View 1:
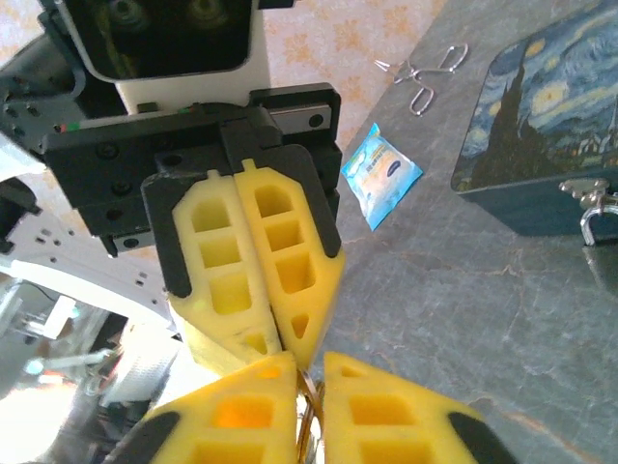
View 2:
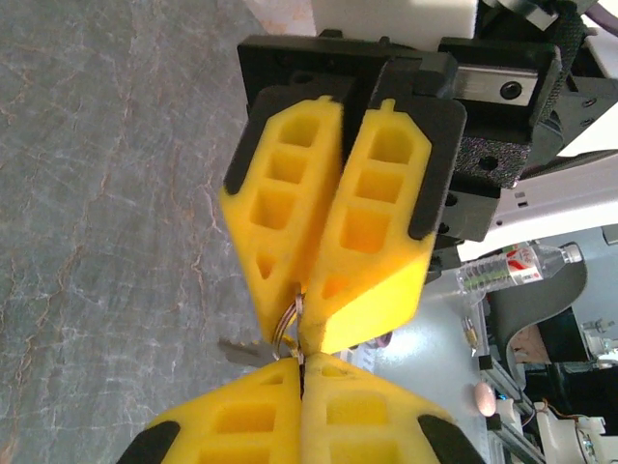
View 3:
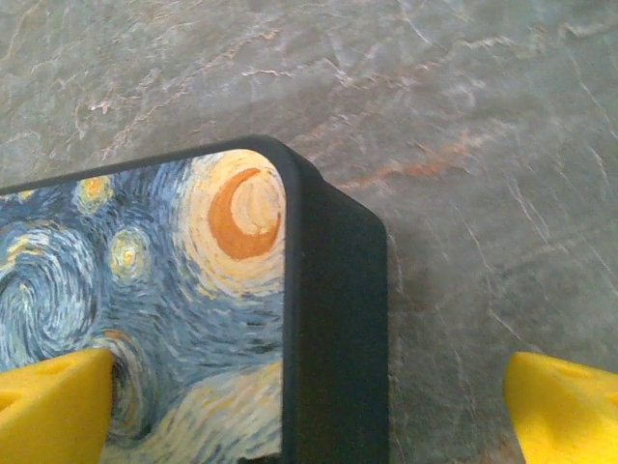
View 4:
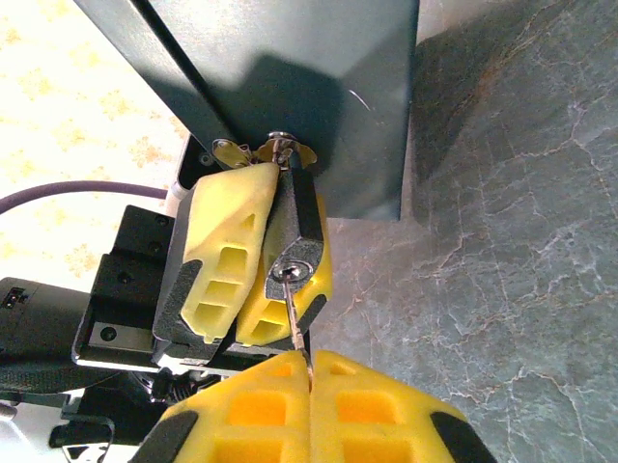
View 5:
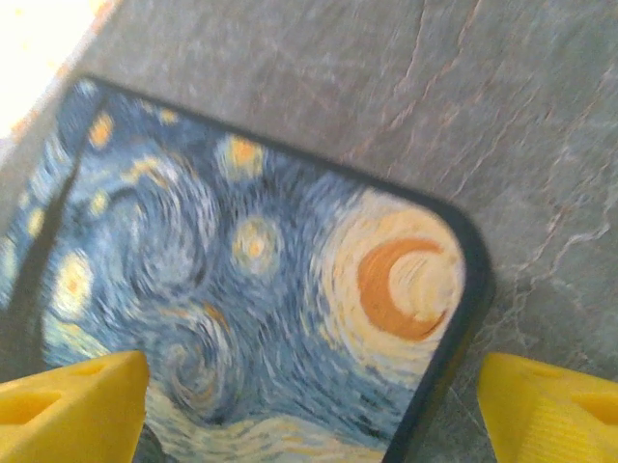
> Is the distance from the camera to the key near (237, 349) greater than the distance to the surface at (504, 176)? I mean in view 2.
Yes.
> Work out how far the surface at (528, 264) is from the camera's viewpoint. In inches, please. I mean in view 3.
It's 4.8 in away.
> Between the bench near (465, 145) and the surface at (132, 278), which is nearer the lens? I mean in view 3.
The surface at (132, 278) is the nearer one.
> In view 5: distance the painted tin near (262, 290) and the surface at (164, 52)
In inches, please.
The distance is about 9.2 in.
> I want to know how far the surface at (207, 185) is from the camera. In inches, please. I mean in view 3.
3.6 in or so.
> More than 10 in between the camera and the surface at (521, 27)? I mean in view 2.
No.
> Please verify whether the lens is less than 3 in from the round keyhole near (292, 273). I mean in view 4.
No.
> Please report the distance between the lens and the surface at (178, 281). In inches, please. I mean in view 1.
Maybe 3.9 in.
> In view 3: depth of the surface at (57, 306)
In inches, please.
That's 4.2 in.
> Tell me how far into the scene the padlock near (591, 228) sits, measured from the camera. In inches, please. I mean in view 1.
That's 8.4 in.
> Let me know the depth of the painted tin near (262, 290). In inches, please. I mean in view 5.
Its depth is about 3.5 in.
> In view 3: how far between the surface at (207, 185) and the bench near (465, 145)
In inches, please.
3.7 in or so.
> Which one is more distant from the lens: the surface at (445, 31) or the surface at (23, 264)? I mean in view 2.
My answer is the surface at (23, 264).
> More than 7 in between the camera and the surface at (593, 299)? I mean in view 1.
Yes.
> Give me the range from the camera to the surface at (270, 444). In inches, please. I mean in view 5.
The camera is 3.2 in from the surface at (270, 444).
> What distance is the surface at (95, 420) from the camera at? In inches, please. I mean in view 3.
Maybe 3.4 in.
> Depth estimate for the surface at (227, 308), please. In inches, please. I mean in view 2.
Estimated at 12.6 in.
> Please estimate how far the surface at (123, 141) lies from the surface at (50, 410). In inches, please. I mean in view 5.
approx 3.5 in
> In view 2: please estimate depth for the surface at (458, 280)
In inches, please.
32.3 in from the camera.
